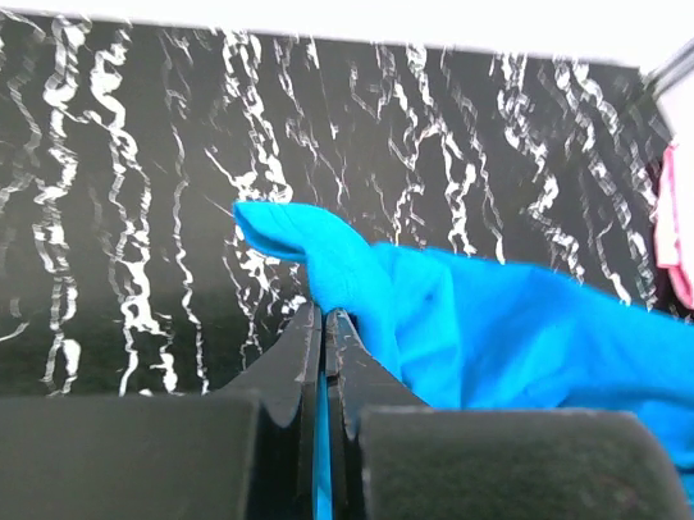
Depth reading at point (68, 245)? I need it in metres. Approx. 0.40 metres.
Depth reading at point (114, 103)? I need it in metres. Approx. 0.46 metres.
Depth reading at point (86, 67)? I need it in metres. Approx. 0.46 metres.
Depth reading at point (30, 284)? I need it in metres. Approx. 0.38 metres.
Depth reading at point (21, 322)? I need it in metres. Approx. 0.36 metres.
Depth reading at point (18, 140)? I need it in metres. Approx. 0.42 metres.
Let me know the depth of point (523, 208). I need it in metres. Approx. 0.56 metres.
